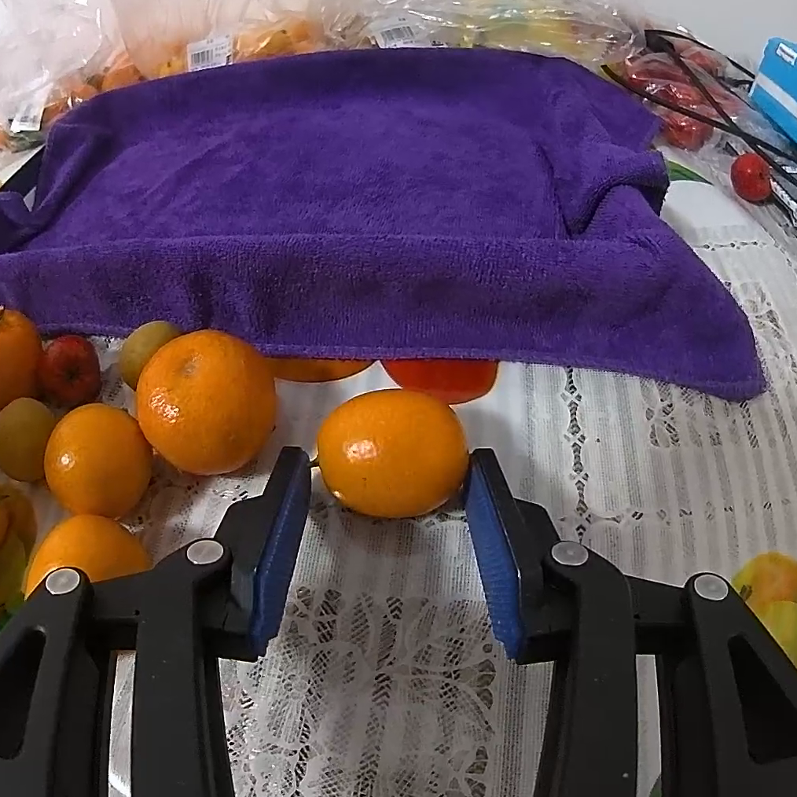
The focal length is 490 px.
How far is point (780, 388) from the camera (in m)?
0.131
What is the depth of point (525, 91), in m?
0.250
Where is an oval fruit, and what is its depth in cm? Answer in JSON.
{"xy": [393, 454], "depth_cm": 10.7}
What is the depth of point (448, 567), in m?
0.111
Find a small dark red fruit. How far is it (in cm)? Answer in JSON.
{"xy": [751, 174], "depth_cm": 19.8}
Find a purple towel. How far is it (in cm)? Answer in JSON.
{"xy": [402, 202], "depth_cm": 20.4}
